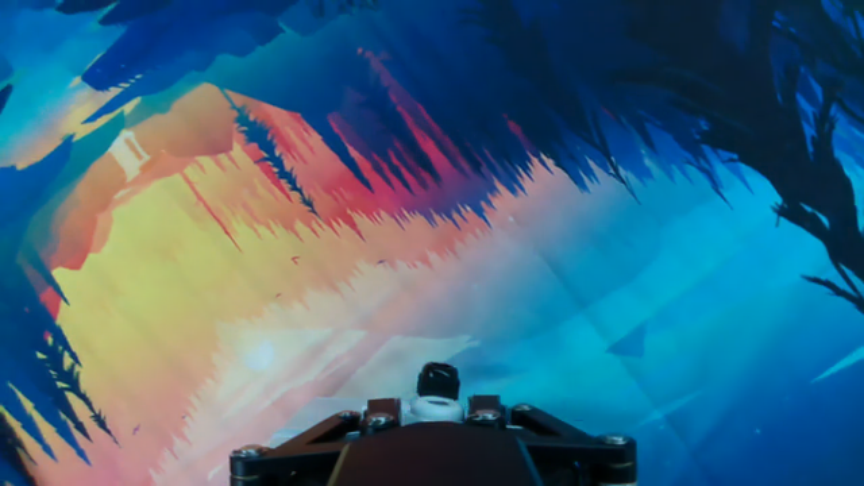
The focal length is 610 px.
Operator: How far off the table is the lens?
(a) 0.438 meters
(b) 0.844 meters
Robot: a
